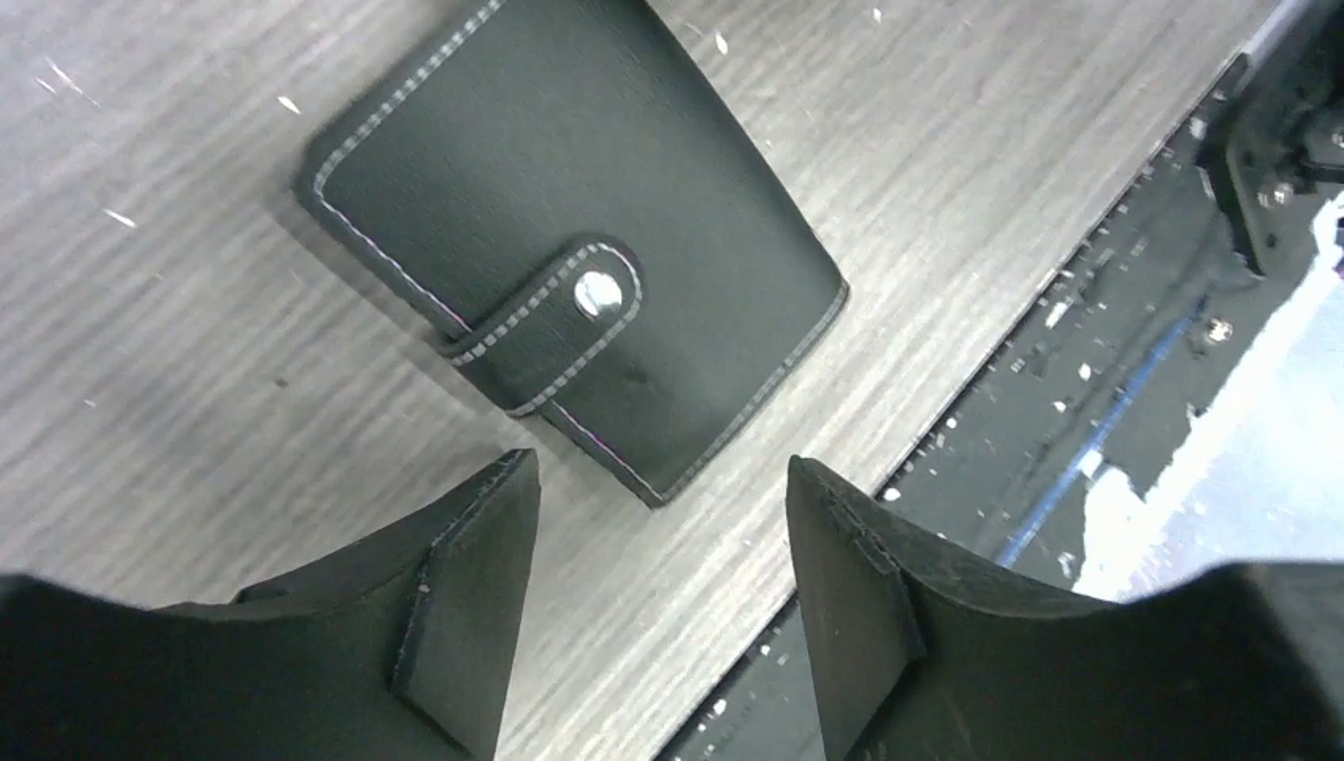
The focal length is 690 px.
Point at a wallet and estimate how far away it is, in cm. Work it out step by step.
Location: (539, 178)
Edge pixels: (422, 47), (758, 408)
Span in pixels = sqrt((758 - 422)^2 + (408 - 47)^2) = 493 px
True span ≈ 10.4 cm
Depth = focal length * true span / span in pixels = 690 * 10.4 / 493 = 14.6 cm
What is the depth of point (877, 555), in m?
0.088
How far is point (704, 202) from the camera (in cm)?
15.1
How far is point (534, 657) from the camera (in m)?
0.167
